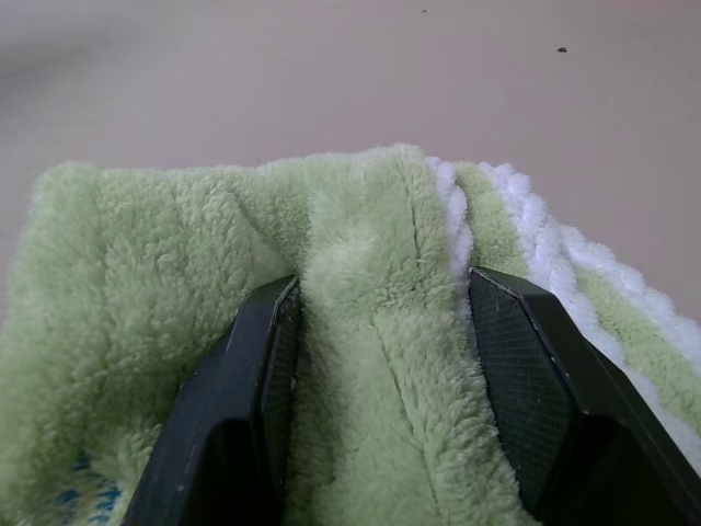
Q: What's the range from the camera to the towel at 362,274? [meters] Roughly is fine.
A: 0.09 metres
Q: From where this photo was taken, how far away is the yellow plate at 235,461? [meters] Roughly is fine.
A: not in view
